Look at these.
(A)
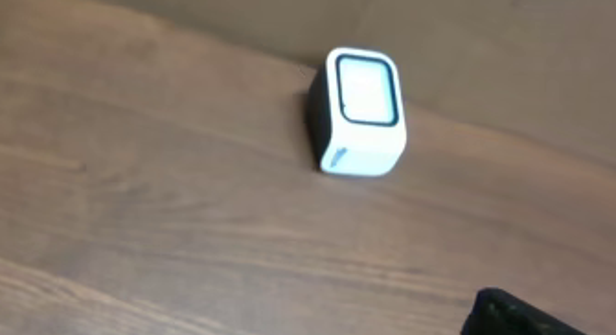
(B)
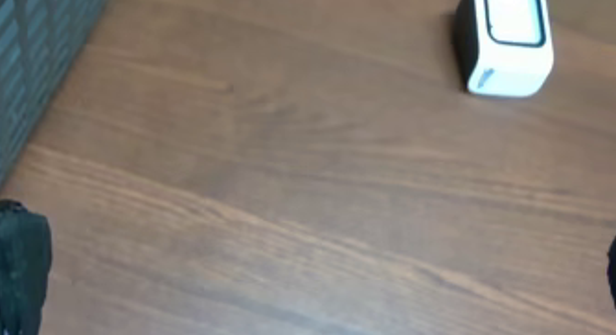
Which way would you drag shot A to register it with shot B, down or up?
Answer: up
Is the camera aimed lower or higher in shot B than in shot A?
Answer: lower
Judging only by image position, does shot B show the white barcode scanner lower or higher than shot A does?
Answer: higher
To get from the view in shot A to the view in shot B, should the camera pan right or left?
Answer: left
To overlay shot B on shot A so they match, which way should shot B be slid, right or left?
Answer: left
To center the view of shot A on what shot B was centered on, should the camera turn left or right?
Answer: left
